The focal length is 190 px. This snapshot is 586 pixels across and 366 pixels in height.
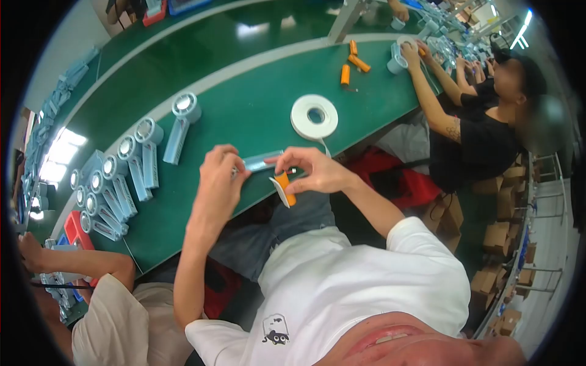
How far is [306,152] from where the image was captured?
32.1cm

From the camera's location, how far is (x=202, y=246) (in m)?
0.252

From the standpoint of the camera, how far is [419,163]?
0.702m

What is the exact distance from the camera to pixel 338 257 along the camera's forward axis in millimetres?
435

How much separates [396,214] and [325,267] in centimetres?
21.4

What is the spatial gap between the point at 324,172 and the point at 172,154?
0.991ft

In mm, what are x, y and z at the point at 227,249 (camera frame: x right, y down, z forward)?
(-233, 210, 558)

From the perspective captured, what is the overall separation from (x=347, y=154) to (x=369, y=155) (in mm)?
145

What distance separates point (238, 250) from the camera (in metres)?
0.561

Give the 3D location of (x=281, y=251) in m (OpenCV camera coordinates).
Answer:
(-0.054, 0.198, 0.540)

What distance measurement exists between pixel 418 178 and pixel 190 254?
904 millimetres

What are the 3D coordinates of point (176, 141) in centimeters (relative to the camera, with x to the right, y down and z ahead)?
(-25.2, -9.0, 31.8)

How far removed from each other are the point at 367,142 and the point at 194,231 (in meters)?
1.007

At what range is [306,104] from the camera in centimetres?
39.6

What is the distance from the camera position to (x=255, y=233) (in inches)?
23.05

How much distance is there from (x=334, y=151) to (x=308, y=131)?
0.257 ft

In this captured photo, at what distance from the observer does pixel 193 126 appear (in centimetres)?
35.6

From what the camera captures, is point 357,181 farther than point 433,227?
No

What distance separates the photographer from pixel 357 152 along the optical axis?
1116 millimetres
